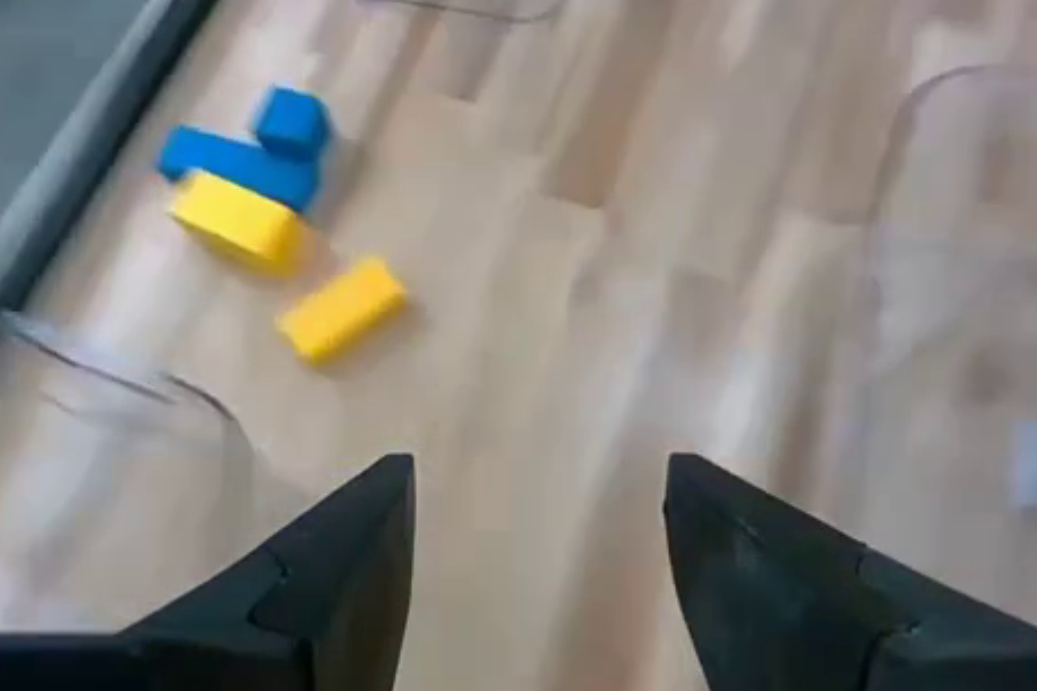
(1) Which side edge of the frame is the blue cube seen at (289, 130) farthest from: right or left?
Solution: right
(2) Bucketing x into two bins where bin 0 is the right half, which does the blue cube seen at (289, 130) fall in, column 0 or column 1?
Solution: column 1
